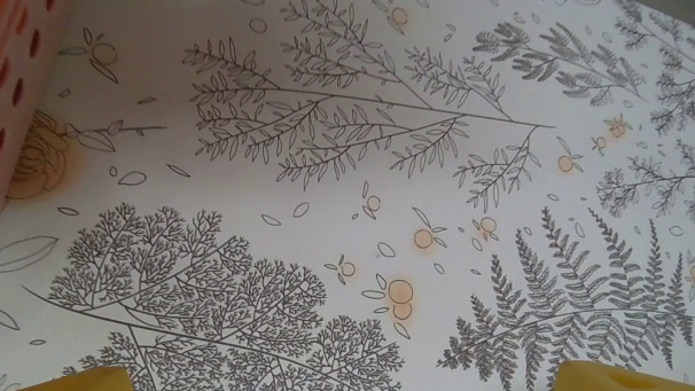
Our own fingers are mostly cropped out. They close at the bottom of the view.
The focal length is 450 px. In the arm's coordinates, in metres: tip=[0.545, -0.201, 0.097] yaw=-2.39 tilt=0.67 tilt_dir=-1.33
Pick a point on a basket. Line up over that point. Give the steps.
Basket: pixel (30, 53)
Where the gripper would land: (267, 339)
Offset right in the image ≈ -0.073 m
Offset up in the image ≈ 0.085 m
Image right, in the arm's axes = (cos(yaw), sin(yaw)) = (cos(-2.39), sin(-2.39)) = (-0.731, -0.683)
Image up, in the arm's axes = (-sin(yaw), cos(yaw)) = (0.683, -0.731)
Move = offset right × image right + offset up × image up = -0.073 × (-0.731, -0.683) + 0.085 × (0.683, -0.731) = (0.111, -0.012) m
New position = tip + move = (0.545, -0.201) + (0.111, -0.012) = (0.656, -0.213) m
Distance to move = √(0.111² + (-0.012)²) = 0.112 m
Lined up before the move (within 0.02 m)? 0.112 ≥ 0.02, so no
